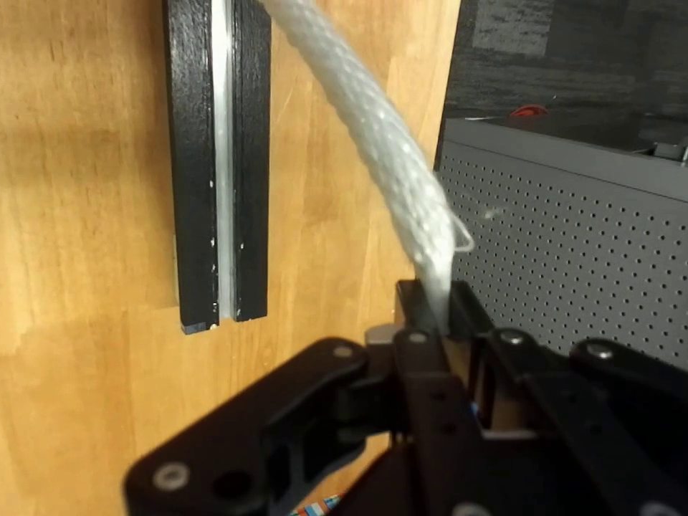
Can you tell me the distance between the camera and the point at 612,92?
177.6 centimetres

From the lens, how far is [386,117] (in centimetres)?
13.9

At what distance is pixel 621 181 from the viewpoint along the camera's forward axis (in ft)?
2.922

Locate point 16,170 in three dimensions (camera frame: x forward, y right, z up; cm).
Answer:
(35.2, -22.0, 5.9)

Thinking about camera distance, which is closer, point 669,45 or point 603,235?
point 603,235

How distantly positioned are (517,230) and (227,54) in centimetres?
88.0

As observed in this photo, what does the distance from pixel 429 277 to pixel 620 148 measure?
3.058 feet

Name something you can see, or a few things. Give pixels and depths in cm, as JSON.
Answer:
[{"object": "groove", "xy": [224, 165], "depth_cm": 36.8}]

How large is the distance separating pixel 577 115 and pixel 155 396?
1439 millimetres

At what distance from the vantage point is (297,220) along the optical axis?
0.480 m

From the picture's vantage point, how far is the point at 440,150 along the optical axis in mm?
1268

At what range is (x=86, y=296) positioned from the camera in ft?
1.334

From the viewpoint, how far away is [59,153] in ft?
1.187

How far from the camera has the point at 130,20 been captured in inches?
14.01

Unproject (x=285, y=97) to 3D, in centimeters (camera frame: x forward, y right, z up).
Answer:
(43.2, -4.8, 13.2)

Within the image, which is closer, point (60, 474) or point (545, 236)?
point (60, 474)

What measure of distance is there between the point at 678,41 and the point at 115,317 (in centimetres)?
213.3

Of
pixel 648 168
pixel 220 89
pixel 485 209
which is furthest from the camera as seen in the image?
pixel 485 209
